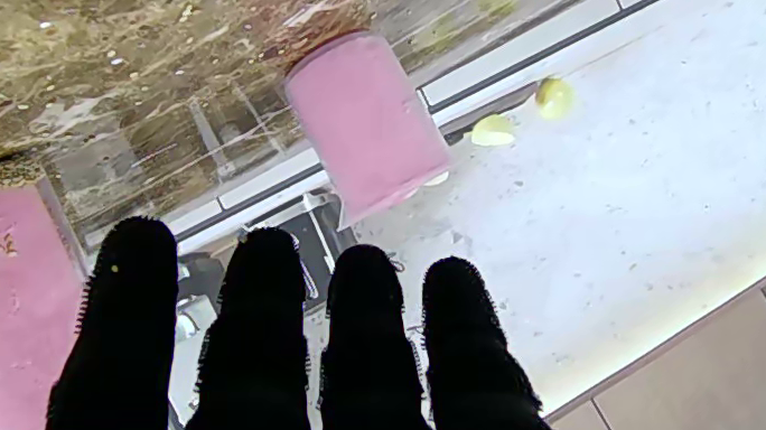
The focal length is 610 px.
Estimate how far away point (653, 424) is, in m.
0.626
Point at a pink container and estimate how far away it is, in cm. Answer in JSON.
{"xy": [354, 101], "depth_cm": 28.5}
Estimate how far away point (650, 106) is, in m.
0.667
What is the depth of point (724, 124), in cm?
66.4
